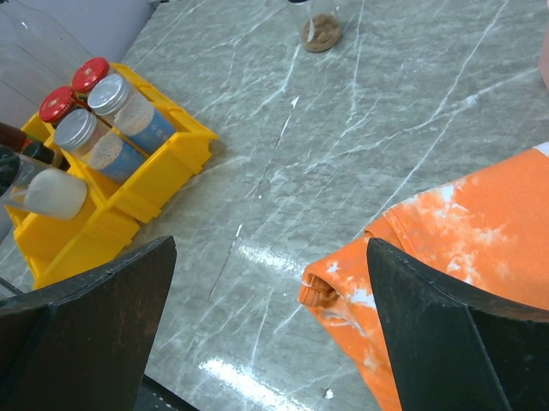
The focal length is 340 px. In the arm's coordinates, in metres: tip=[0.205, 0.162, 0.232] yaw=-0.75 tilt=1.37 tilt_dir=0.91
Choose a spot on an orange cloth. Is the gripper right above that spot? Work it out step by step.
Orange cloth: pixel (477, 227)
Spot straight below the gripper: (355, 310)
Error right in the picture ≈ 0.112 m
Error up in the picture ≈ 0.067 m
Picture right, in the arm's axes = (cos(yaw), sin(yaw)) = (cos(-0.75), sin(-0.75)) = (0.732, -0.682)
Picture up, in the arm's axes = (-sin(yaw), cos(yaw)) = (0.682, 0.732)
Move = error right × picture right + error up × picture up = 0.112 × (0.732, -0.682) + 0.067 × (0.682, 0.732) = (0.128, -0.027) m
Target = tip + move = (0.205, 0.162) + (0.128, -0.027) = (0.333, 0.135) m
Length of the move = √(0.128² + (-0.027)²) = 0.131 m
Lined up (within 0.02 m)? 0.131 ≥ 0.02, so no
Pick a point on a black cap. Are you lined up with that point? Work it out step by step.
Black cap: pixel (10, 162)
Spot straight below the gripper: (355, 310)
Error right in the picture ≈ -0.345 m
Error up in the picture ≈ 0.159 m
Picture right, in the arm's axes = (cos(yaw), sin(yaw)) = (cos(-0.75), sin(-0.75)) = (0.732, -0.682)
Picture up, in the arm's axes = (-sin(yaw), cos(yaw)) = (0.682, 0.732)
Move = error right × picture right + error up × picture up = -0.345 × (0.732, -0.682) + 0.159 × (0.682, 0.732) = (-0.144, 0.352) m
Target = tip + move = (0.205, 0.162) + (-0.144, 0.352) = (0.061, 0.514) m
Length of the move = √((-0.144)² + 0.352²) = 0.380 m
Lined up (within 0.02 m)? 0.380 ≥ 0.02, so no
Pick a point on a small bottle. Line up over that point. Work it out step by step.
Small bottle: pixel (113, 98)
Spot straight below the gripper: (355, 310)
Error right in the picture ≈ -0.257 m
Error up in the picture ≈ 0.254 m
Picture right, in the arm's axes = (cos(yaw), sin(yaw)) = (cos(-0.75), sin(-0.75)) = (0.732, -0.682)
Picture up, in the arm's axes = (-sin(yaw), cos(yaw)) = (0.682, 0.732)
Move = error right × picture right + error up × picture up = -0.257 × (0.732, -0.682) + 0.254 × (0.682, 0.732) = (-0.015, 0.361) m
Target = tip + move = (0.205, 0.162) + (-0.015, 0.361) = (0.190, 0.523) m
Length of the move = √((-0.015)² + 0.361²) = 0.361 m
Lined up before moving (within 0.02 m)? 0.361 ≥ 0.02, so no
